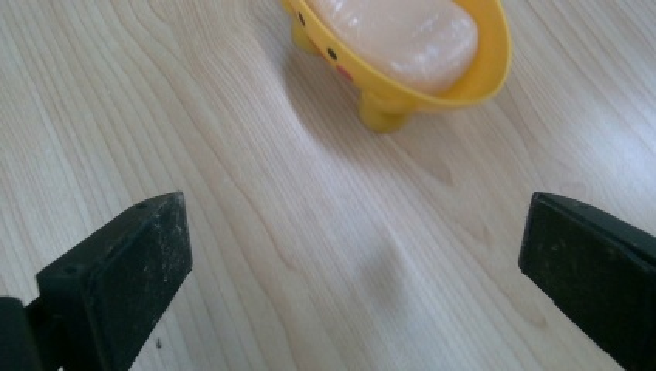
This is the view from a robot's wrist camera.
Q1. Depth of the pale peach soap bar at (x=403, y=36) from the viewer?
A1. 14.3 cm

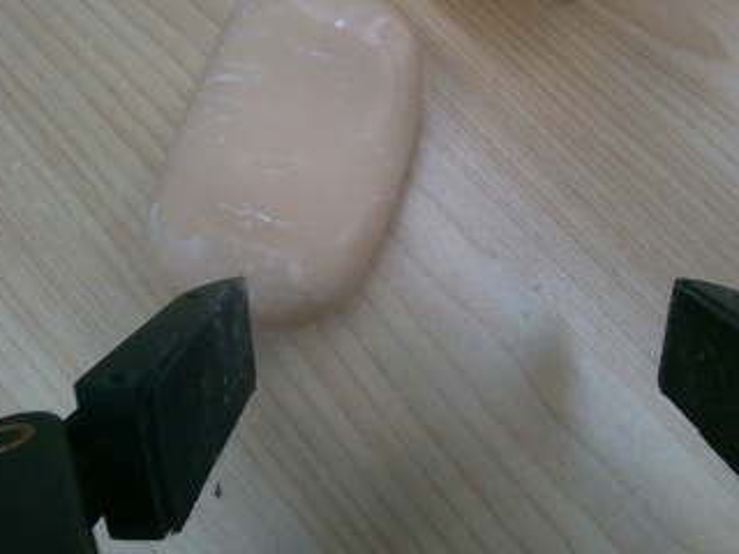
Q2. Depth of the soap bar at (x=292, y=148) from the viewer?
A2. 12.5 cm

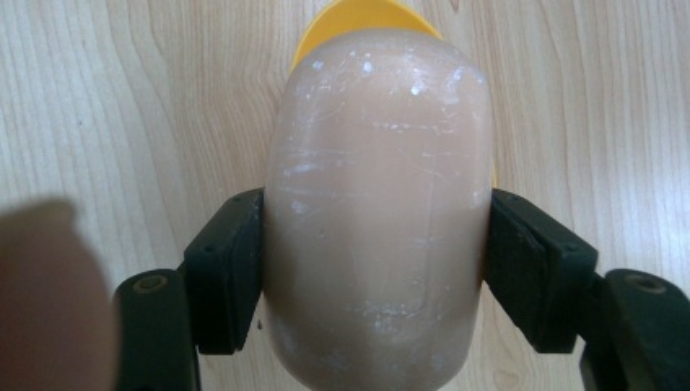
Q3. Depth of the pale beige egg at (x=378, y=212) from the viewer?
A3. 7.6 cm

